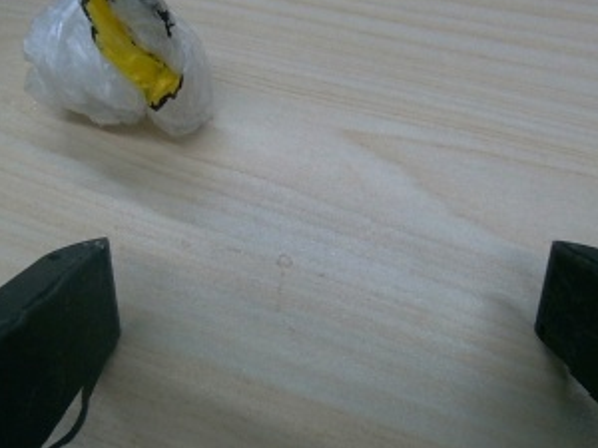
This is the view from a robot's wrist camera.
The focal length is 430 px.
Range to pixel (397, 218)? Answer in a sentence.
Along the camera's viewing axis, pixel (397, 218) is 11.0 centimetres out.

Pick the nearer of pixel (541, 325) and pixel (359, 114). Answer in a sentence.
Between pixel (359, 114) and pixel (541, 325), the nearer to the camera turns out to be pixel (541, 325).

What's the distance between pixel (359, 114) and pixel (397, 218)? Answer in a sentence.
distance from pixel (359, 114) to pixel (397, 218) is roughly 3.4 centimetres

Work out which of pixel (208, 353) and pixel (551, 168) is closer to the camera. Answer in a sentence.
Weighing pixel (208, 353) against pixel (551, 168) for camera distance, the nearer is pixel (208, 353).

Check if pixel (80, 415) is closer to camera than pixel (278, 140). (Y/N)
Y

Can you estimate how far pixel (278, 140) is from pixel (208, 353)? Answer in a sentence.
The distance of pixel (208, 353) from pixel (278, 140) is about 5.9 centimetres.

